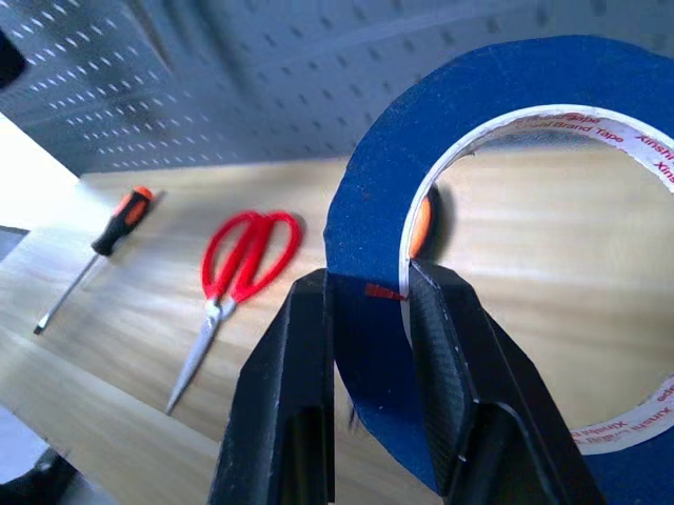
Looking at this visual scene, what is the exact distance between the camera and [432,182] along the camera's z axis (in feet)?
0.34

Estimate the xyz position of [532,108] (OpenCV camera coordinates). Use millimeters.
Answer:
(49, -35, 100)

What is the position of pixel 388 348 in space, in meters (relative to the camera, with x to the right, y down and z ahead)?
(0.013, 0.022, 0.094)

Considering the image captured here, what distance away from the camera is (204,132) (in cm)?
43.0

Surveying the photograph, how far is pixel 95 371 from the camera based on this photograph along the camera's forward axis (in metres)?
0.34

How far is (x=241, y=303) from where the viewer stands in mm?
314

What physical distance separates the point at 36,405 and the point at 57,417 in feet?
0.13

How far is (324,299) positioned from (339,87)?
0.838 feet

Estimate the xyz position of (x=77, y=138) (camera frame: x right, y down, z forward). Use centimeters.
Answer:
(-35.3, -16.0, 57.4)

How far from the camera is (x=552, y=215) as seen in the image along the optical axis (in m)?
0.23

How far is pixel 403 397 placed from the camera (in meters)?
0.09

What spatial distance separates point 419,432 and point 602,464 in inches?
1.57

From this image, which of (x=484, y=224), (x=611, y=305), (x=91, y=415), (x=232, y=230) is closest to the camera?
(x=611, y=305)

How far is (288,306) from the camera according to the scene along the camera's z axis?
0.08 metres

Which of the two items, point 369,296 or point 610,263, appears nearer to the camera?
point 369,296

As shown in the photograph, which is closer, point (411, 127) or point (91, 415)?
point (411, 127)

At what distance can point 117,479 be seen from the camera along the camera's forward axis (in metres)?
0.27

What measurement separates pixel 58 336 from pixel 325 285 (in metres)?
0.42

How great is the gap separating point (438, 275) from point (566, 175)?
0.20 meters

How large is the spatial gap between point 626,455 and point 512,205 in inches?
7.10

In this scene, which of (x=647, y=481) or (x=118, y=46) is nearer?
(x=647, y=481)

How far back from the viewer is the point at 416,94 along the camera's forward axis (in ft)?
0.34

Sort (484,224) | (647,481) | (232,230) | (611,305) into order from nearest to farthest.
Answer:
(647,481) < (611,305) < (484,224) < (232,230)
